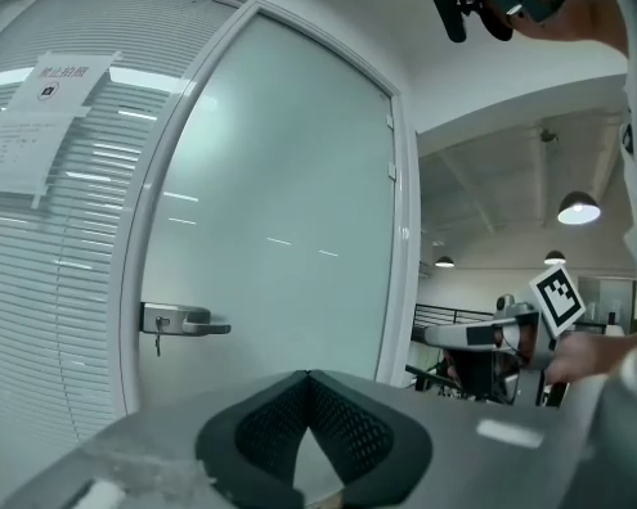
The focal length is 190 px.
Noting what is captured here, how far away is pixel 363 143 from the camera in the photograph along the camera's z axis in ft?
2.549

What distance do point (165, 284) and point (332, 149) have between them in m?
0.682

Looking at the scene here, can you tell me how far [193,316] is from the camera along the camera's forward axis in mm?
380

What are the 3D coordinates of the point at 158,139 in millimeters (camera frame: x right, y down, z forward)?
(-352, -272, 325)

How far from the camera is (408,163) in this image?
0.883 m

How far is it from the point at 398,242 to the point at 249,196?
62.9cm

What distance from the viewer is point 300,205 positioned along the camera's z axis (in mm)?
586

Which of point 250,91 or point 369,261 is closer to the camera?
point 250,91

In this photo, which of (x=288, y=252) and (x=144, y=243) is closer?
(x=144, y=243)

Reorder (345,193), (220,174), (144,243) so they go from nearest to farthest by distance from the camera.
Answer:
(144,243) → (220,174) → (345,193)

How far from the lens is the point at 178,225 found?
388mm

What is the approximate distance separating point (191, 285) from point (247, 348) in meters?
0.223

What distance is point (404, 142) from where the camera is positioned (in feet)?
2.966

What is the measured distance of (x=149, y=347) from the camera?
322 mm

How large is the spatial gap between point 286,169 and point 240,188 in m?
0.162

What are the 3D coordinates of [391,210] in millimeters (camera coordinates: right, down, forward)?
(326, -199, 841)

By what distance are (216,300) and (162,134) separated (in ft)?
1.388

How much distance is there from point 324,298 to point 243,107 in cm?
64.9

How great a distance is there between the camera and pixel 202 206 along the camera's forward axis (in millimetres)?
423

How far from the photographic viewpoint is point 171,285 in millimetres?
373

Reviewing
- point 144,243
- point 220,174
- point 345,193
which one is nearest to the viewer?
point 144,243

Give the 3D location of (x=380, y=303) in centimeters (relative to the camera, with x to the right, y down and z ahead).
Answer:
(25.2, 19.8, 75.9)

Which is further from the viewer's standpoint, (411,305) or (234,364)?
(411,305)
